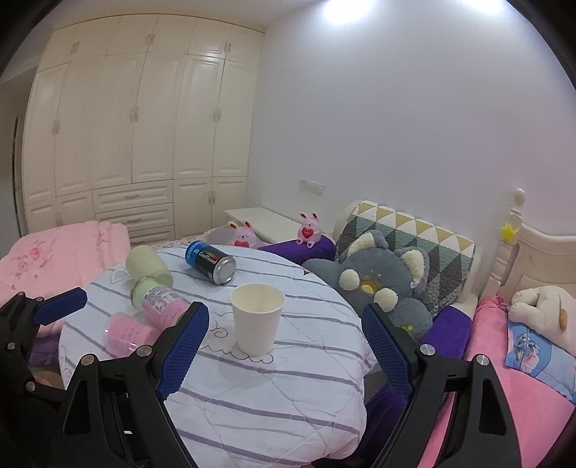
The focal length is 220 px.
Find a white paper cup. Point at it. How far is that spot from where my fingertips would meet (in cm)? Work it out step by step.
Where the fingertips would meet: at (286, 307), depth ≈ 12.9 cm
White paper cup: at (256, 304), depth ≈ 32.3 cm
Forward = object depth - fingertip depth = 32.3 - 12.9 = 19.4 cm
Right of the fingertips ≈ -4.2 cm
Down from the fingertips ≈ 5.0 cm
Distance = sqrt(forward^2 + right^2 + down^2) = sqrt(19.4^2 + (-4.2)^2 + 5.0^2) = 20.5 cm
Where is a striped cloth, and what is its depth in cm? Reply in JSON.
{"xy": [291, 406], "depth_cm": 21.2}
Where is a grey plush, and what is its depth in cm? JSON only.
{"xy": [378, 267], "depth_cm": 82.7}
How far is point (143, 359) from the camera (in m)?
0.066
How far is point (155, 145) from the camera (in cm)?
157.1
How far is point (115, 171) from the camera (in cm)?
141.9
